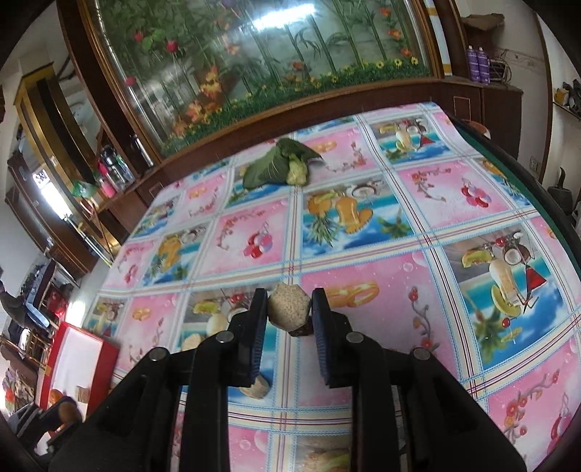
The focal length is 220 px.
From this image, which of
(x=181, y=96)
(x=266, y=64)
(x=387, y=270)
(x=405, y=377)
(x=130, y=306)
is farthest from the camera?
(x=181, y=96)

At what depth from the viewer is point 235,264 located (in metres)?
0.270

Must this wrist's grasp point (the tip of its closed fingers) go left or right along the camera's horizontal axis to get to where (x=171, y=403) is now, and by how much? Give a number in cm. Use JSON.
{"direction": "left", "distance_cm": 4.0}

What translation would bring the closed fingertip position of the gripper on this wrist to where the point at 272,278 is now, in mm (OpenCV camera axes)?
(-17, 4, 103)

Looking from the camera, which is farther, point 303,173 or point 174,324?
point 303,173

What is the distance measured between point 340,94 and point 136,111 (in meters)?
1.245

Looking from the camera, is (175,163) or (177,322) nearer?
(177,322)

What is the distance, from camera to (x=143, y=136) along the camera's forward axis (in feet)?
3.663

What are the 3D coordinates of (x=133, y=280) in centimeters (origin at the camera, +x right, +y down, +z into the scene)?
(-28.8, 7.5, 34.0)

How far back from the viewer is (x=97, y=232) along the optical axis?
1614mm

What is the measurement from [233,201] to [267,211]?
3.83 inches

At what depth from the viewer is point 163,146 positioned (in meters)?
1.227

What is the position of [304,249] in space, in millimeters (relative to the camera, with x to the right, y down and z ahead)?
(18, 11, 246)

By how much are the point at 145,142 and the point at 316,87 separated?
1.107m

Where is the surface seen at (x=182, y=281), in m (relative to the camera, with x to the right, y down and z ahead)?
(-0.147, 0.058, 0.285)

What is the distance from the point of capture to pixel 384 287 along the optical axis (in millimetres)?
180

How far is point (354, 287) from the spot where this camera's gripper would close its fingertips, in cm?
8.5

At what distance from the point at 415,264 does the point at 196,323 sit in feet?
0.769

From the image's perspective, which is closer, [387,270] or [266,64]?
[387,270]

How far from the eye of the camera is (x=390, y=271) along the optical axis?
18.8 cm

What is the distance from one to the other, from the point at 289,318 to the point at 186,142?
1.393 metres

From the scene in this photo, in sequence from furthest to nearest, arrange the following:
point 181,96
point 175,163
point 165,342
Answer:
1. point 175,163
2. point 181,96
3. point 165,342

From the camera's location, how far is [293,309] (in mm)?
115

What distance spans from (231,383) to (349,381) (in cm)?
4.2

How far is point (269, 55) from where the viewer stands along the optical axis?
868 mm

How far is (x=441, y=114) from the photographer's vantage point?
0.314 meters

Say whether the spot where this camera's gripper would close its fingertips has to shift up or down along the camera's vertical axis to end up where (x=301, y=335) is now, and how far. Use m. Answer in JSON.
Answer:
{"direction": "down", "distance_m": 0.043}
